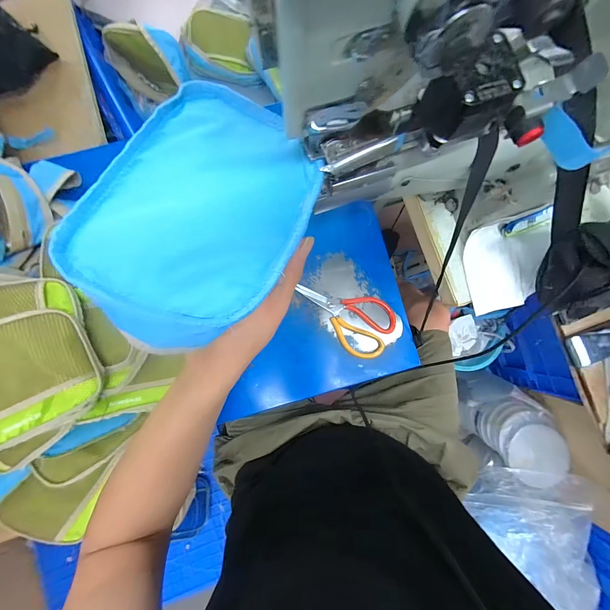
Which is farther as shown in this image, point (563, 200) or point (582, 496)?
point (582, 496)

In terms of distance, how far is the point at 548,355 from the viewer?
0.80m

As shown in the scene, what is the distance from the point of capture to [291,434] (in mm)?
487

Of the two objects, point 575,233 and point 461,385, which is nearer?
point 575,233

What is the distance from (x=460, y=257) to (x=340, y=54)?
14.64 inches

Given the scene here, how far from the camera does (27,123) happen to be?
0.56 m

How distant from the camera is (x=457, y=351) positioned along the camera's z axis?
0.90 meters

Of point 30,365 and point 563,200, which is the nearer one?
point 563,200

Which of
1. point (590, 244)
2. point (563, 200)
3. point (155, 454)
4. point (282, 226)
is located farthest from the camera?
point (590, 244)

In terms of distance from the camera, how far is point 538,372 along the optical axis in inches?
33.21

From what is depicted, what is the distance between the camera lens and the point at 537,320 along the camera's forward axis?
0.78 m

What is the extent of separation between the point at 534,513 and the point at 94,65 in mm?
1643

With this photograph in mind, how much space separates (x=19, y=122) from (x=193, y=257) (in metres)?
0.71

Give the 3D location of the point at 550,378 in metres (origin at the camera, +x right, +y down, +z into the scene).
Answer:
(0.731, 0.219, 0.821)

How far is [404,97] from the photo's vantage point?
20.4 centimetres

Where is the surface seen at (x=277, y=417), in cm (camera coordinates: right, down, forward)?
(-5.1, 21.1, 51.5)

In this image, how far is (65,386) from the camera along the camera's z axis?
0.34m

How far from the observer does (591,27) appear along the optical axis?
241mm

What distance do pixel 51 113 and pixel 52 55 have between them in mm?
126

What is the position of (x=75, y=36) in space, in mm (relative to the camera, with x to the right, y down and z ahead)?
(-498, -582, 597)

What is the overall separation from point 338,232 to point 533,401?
33.96 inches

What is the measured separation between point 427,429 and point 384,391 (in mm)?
107

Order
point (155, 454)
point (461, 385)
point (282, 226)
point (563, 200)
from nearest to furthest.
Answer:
1. point (282, 226)
2. point (155, 454)
3. point (563, 200)
4. point (461, 385)
